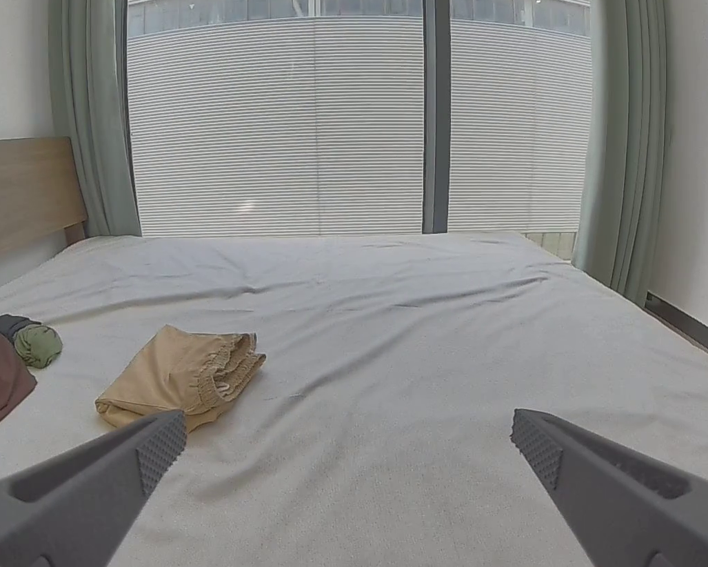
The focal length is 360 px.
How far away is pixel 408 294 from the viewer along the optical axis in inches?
36.58

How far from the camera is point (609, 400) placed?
0.510 meters

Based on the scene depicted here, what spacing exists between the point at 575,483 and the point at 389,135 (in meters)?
1.573

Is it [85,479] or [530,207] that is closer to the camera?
[85,479]

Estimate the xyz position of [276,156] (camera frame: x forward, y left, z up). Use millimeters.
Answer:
(1479, 343, 548)

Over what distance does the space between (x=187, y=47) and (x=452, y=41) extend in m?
1.164

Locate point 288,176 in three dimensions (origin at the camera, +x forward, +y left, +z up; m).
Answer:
(1.513, 0.290, 0.468)

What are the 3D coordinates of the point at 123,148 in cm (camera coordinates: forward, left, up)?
(131.6, 101.0, 56.2)

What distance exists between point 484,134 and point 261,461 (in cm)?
145.1

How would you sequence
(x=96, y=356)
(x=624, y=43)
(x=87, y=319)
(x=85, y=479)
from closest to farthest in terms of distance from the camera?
(x=85, y=479) → (x=96, y=356) → (x=87, y=319) → (x=624, y=43)

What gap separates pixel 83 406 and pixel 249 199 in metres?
1.186

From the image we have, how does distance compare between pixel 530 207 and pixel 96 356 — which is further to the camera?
pixel 530 207

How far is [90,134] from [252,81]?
0.757 metres

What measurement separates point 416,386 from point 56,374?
0.675 metres

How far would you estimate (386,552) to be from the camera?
335mm

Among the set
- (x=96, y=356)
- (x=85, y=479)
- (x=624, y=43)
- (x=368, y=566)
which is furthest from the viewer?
(x=624, y=43)

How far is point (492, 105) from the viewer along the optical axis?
1352mm

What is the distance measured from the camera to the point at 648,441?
0.418 m

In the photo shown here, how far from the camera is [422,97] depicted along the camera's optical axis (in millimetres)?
1424

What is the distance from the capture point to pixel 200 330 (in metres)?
0.751

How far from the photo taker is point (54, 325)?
2.349 ft

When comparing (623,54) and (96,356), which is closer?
(96,356)

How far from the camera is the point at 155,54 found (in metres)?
1.275
